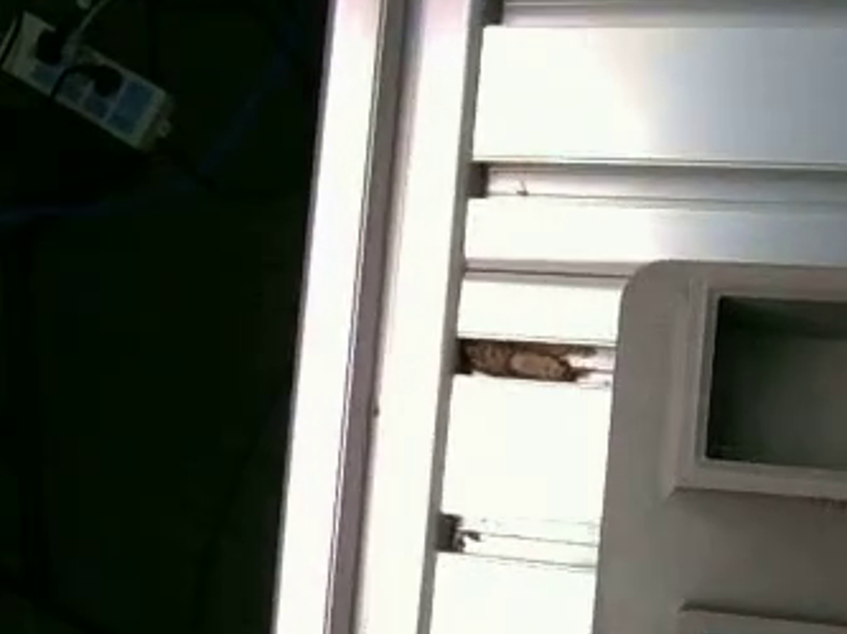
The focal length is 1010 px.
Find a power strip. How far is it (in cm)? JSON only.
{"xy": [136, 110], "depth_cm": 106.0}
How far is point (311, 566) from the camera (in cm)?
22.4
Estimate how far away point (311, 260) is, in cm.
22.8
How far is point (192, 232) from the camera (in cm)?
103.3
